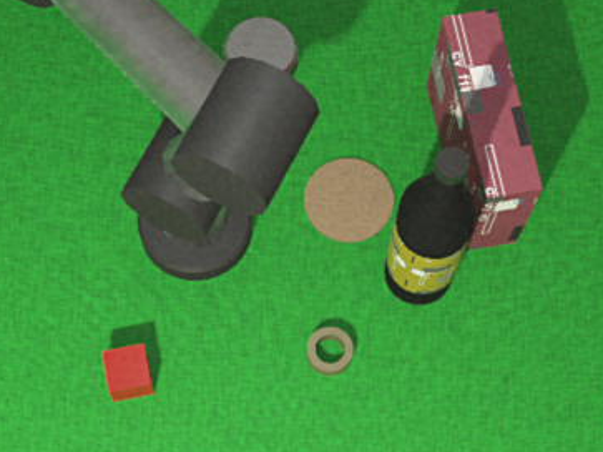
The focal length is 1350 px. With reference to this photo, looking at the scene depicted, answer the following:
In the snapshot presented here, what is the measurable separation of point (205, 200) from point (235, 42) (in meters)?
0.30

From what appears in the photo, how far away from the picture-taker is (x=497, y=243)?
1.49m

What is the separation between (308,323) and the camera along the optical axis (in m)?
1.46

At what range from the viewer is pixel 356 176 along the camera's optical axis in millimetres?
1519

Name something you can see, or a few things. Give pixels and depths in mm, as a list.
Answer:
- coaster (349, 200): 1509 mm
- bottle (431, 231): 1284 mm
- cube (128, 373): 1392 mm

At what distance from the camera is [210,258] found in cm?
144.8

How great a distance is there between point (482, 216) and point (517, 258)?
117 millimetres

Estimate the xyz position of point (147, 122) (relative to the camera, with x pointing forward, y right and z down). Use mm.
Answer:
(1543, -176, -118)

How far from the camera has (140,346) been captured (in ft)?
4.60

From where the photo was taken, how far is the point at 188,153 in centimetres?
114.9

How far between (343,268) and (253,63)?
0.37m

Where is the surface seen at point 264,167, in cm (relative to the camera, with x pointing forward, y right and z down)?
(115.4, -3.1, -5.0)

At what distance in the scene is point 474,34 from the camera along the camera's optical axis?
141.2cm

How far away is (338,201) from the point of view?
1.51 m
